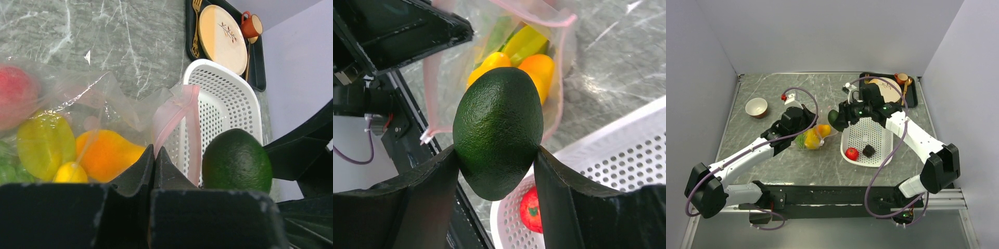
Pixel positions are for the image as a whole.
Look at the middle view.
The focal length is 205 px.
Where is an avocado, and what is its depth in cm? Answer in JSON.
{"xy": [498, 132], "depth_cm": 11.2}
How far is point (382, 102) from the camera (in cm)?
48.2
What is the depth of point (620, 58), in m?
0.293
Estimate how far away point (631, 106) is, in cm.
28.4
